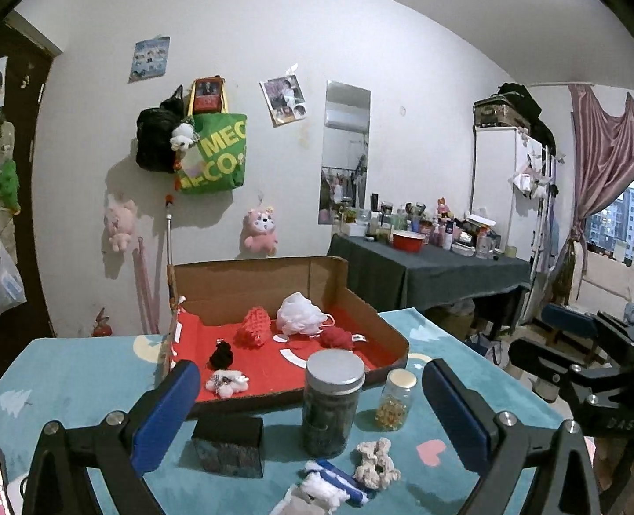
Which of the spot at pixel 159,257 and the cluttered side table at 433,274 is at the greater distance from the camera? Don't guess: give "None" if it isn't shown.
It would be the spot at pixel 159,257.

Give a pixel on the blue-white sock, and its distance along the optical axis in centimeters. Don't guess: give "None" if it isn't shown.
337,481, 20 cm

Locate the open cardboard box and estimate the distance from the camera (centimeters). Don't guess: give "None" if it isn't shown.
391,331, 42 cm

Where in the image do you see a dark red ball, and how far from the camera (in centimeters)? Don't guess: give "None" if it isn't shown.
337,338, 46 cm

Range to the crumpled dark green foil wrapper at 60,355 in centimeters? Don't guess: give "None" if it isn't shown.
None

